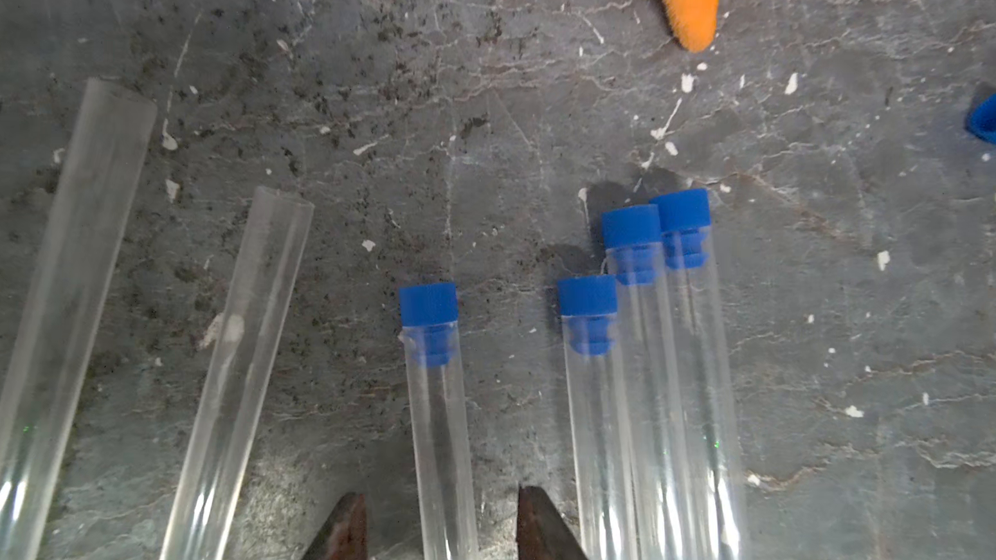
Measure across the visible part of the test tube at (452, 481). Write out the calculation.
Real size ≈ 1.6 cm
Edges: (418, 484), (472, 480)
Size in the image = sqrt((472 - 418)^2 + (484 - 480)^2) = 54 px
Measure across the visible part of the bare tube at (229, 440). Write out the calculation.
Real size ≈ 1.6 cm
Edges: (193, 431), (250, 446)
Size in the image = sqrt((250 - 193)^2 + (446 - 431)^2) = 59 px
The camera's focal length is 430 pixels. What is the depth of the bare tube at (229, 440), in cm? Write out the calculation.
Distance from the camera = focal length * real size / size in the image = 430 * 1.6 / 59 = 11.7 cm
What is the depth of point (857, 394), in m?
0.14
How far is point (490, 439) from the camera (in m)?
0.13
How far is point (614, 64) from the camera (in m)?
0.14
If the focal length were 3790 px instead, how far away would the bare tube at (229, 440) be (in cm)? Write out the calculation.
Distance from the camera = focal length * real size / size in the image = 3790 * 1.6 / 59 = 102.8 cm
